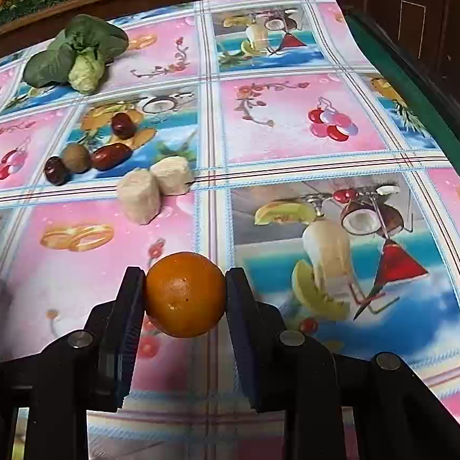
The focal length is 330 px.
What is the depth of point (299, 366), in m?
0.062
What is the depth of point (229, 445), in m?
0.106
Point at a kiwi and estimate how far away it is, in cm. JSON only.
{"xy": [75, 156], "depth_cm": 23.9}
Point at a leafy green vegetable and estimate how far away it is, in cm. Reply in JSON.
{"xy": [68, 53], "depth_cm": 32.9}
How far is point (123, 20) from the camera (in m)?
0.428
